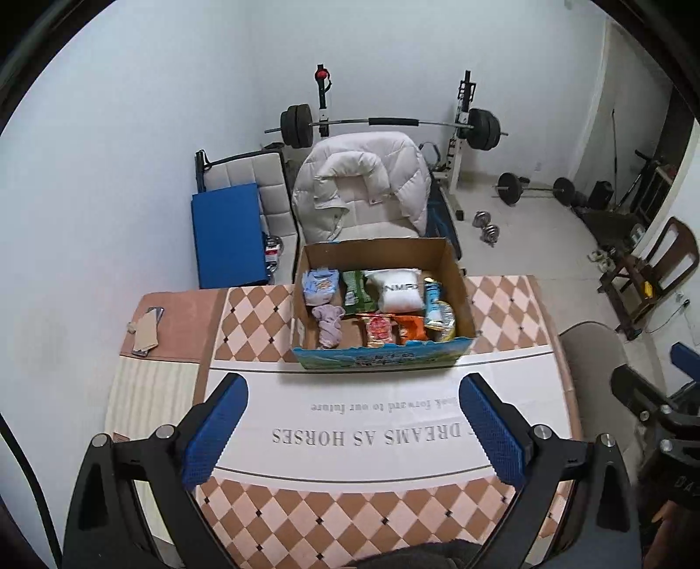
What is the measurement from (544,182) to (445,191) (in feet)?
4.19

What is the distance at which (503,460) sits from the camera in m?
0.07

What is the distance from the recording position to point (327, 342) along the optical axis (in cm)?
52.5

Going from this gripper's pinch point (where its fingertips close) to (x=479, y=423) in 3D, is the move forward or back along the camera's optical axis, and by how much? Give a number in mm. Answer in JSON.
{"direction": "back", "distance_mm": 39}

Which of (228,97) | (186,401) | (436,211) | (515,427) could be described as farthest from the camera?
(436,211)

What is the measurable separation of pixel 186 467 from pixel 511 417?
11.0cm

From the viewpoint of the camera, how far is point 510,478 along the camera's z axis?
6.2 centimetres

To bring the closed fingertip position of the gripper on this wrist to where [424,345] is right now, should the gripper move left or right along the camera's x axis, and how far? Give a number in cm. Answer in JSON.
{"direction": "right", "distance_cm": 12.4}

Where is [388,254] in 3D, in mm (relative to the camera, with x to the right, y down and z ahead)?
(84, -99, 611)

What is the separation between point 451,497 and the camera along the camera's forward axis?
0.37 meters

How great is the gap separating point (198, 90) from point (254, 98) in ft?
2.49

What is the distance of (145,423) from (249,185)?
3.069 feet

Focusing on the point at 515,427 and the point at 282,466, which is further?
the point at 282,466

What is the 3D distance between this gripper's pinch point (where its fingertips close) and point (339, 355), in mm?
341

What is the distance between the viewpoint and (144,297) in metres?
0.68

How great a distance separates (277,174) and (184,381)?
0.86m

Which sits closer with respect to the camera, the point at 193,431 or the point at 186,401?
the point at 193,431

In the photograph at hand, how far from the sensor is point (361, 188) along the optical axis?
108.1 centimetres

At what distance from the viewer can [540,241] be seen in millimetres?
1718

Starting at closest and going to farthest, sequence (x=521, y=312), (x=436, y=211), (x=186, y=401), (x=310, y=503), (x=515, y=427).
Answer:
(x=515, y=427) < (x=310, y=503) < (x=186, y=401) < (x=521, y=312) < (x=436, y=211)

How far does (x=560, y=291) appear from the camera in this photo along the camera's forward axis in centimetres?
144.2

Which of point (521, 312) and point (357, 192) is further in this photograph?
point (357, 192)

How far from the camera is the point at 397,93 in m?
1.53

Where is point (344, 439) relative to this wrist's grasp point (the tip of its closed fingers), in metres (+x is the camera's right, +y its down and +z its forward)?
(-0.014, 0.231, 0.325)

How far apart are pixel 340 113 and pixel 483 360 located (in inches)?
75.61

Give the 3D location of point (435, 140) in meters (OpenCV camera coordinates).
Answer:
(0.682, -1.273, 1.833)

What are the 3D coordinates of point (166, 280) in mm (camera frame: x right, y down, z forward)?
(-671, -61, 804)
